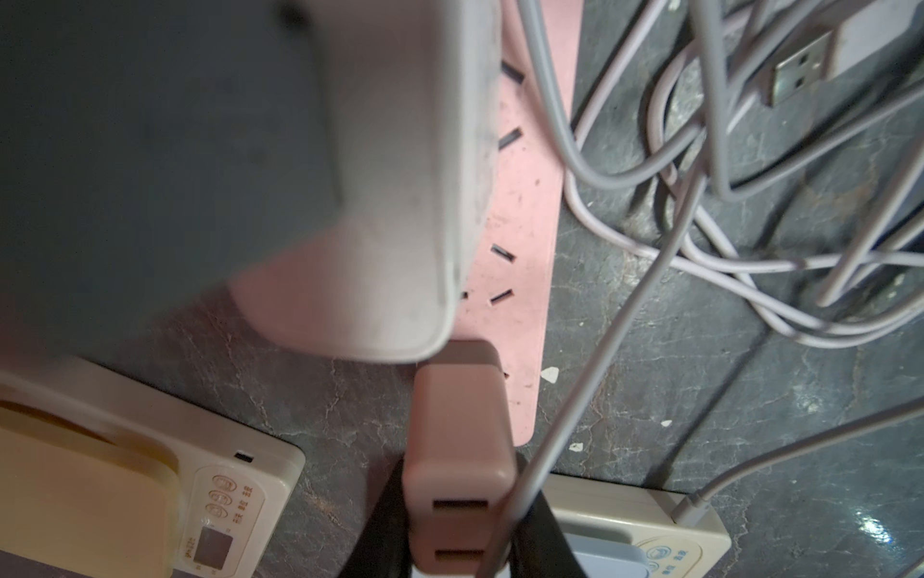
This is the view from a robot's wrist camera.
Compute the distance along the gripper's forward axis from the finger tips to the power strip. I need it in mm.

About 25 millimeters

Please estimate the fingertips' distance from the charger adapter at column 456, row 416. I need it in mm.

About 25 millimeters

how much do we translate the arm in the plane normal to the approach direction to target the power strip
I need it in mm.

17 millimeters right, then 55 millimeters up

